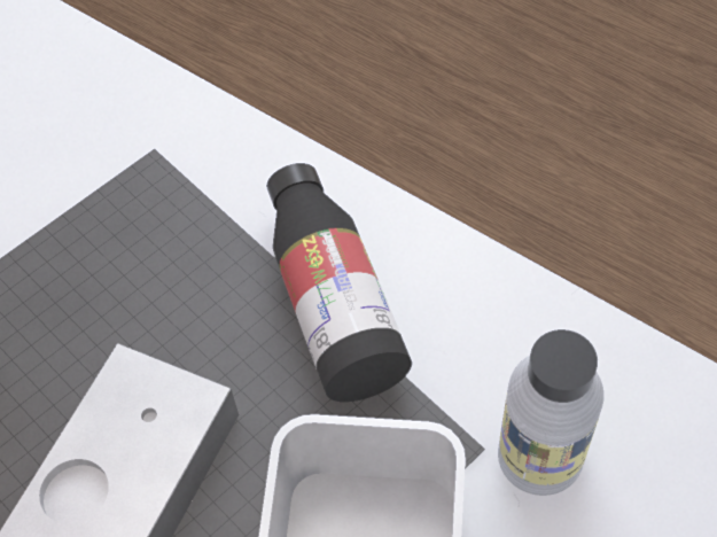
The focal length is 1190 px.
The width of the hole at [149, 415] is 0.008 m.
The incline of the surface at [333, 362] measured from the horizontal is 44 degrees.
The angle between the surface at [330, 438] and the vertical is 0 degrees.
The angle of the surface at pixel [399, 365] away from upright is 0 degrees.
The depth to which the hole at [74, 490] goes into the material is 0.008 m.
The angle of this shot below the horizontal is 59 degrees.
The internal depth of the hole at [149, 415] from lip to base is 0.005 m.
